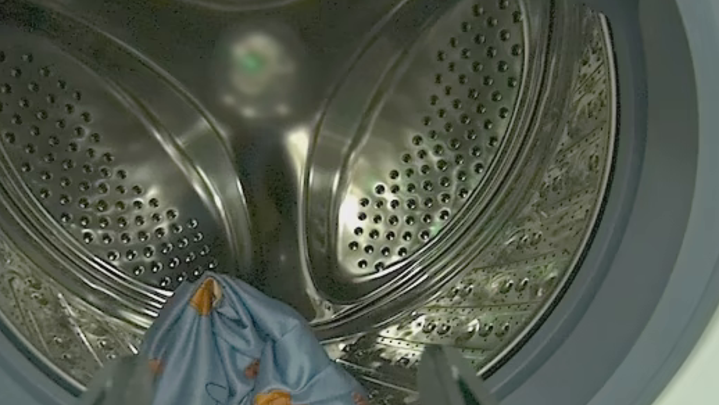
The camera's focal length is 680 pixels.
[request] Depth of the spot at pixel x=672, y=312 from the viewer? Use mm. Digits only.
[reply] 269
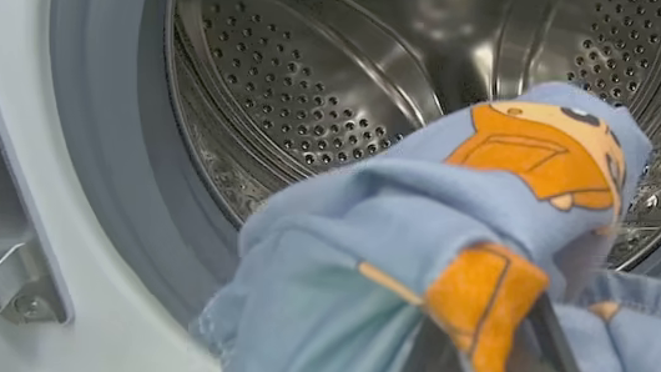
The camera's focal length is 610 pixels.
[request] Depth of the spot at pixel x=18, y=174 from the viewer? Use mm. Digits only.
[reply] 265
